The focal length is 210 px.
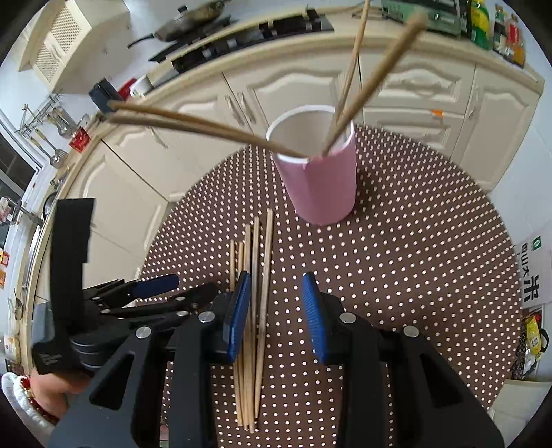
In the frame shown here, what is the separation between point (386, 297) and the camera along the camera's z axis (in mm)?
186

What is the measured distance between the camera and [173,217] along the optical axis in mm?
335

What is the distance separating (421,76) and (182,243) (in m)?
0.739

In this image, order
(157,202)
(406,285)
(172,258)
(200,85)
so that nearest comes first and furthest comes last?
1. (406,285)
2. (172,258)
3. (200,85)
4. (157,202)

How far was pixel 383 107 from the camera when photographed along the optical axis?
0.543 m

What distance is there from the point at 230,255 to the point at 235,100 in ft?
1.900

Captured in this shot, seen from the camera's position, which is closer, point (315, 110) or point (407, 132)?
point (315, 110)

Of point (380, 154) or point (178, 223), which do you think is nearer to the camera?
point (380, 154)

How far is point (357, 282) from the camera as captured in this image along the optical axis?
203 mm

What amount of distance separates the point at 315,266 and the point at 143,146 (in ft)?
3.309

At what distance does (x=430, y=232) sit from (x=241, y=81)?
0.637 meters

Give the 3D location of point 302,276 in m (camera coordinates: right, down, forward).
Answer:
(0.029, 0.056, 0.225)

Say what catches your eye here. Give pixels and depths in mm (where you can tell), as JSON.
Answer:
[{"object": "stove", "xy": [248, 31]}, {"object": "round brown dotted table", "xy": [414, 261], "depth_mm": 191}, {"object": "bag", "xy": [532, 275]}, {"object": "pink cup", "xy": [318, 172], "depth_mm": 165}]

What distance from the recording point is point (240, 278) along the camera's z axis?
0.377 ft

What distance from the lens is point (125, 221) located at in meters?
0.993

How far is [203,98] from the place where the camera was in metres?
0.608

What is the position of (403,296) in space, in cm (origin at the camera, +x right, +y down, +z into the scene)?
(13.0, 7.3, 18.0)

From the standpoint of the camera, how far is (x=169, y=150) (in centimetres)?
86.8
